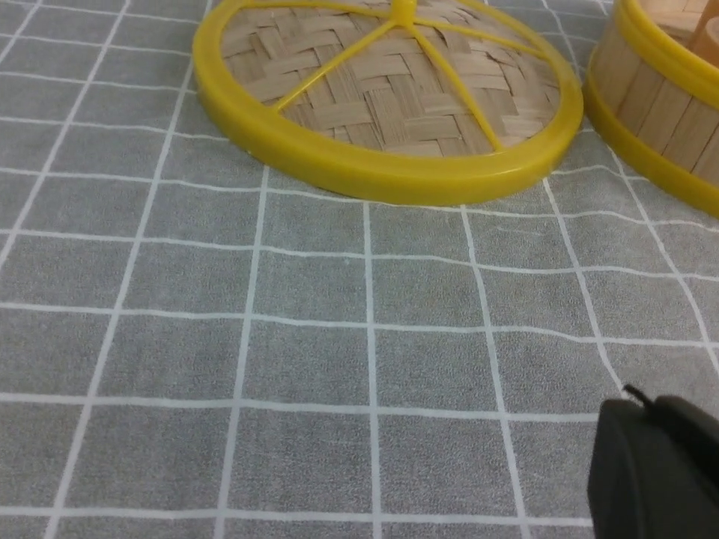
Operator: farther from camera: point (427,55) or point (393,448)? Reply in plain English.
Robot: The more distant is point (427,55).
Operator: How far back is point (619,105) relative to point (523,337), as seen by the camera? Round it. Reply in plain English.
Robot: 4 inches more distance.
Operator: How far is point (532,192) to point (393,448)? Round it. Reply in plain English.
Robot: Roughly 7 inches in a straight line.
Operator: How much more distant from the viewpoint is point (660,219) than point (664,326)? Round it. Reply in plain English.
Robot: Point (660,219) sits 2 inches further back.
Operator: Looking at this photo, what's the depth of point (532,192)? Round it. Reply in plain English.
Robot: That's 13 inches.
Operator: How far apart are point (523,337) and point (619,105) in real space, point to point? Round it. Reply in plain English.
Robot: That's roughly 7 inches.
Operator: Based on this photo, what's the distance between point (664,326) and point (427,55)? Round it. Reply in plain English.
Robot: Just about 7 inches.
